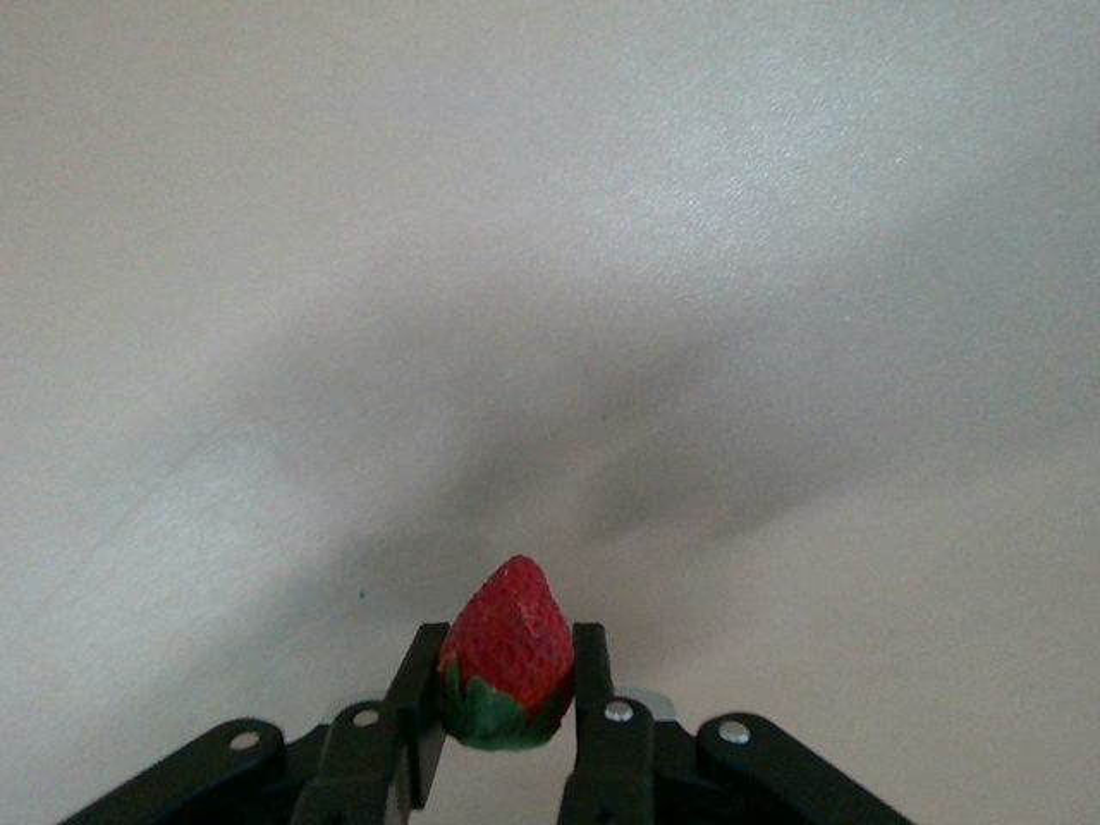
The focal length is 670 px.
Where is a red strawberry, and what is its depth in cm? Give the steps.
Pixel: (507, 650)
Opposite edges: (506, 562), (506, 748)
Size in the image = 748 - 562 = 186 px
Actual size ~ 4.0 cm
Distance from the camera = focal length * actual size / size in the image = 670 * 4.0 / 186 = 14.4 cm
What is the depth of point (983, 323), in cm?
18.5
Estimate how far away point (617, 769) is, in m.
0.10
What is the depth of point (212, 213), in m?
0.20
